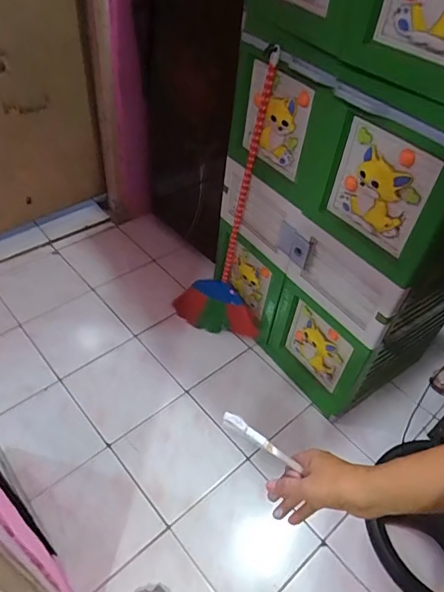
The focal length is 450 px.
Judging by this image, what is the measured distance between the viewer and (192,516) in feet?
4.067

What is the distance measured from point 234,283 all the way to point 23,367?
2.593ft

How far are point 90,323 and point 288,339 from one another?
740mm

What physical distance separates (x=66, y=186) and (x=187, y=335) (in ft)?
2.960

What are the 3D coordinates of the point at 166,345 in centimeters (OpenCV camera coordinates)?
(-20.8, 18.6, 168.4)

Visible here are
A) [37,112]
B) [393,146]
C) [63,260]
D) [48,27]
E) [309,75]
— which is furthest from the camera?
[63,260]

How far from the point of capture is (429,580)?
116.9cm

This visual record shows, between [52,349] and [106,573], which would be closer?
[106,573]

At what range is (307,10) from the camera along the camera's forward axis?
95.2cm

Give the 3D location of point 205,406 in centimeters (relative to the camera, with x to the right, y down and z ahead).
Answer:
(-5.5, 36.5, 147.9)

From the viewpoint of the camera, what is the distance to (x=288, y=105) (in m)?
1.117

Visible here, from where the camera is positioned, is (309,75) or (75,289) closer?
(309,75)

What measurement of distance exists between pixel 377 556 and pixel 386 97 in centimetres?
113.8

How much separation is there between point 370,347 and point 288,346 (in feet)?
1.205

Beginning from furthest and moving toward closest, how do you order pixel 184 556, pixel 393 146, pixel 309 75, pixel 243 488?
pixel 243 488
pixel 184 556
pixel 309 75
pixel 393 146

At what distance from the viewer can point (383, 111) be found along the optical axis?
2.887ft

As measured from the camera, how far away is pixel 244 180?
1.320m

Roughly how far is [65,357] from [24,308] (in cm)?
31.5

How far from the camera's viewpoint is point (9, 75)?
1.573 meters

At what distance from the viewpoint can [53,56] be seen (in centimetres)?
164.9

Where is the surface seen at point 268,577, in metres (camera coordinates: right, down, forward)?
(0.122, 0.733, 1.165)

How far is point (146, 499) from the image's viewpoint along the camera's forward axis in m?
1.252

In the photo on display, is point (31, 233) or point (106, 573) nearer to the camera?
point (106, 573)
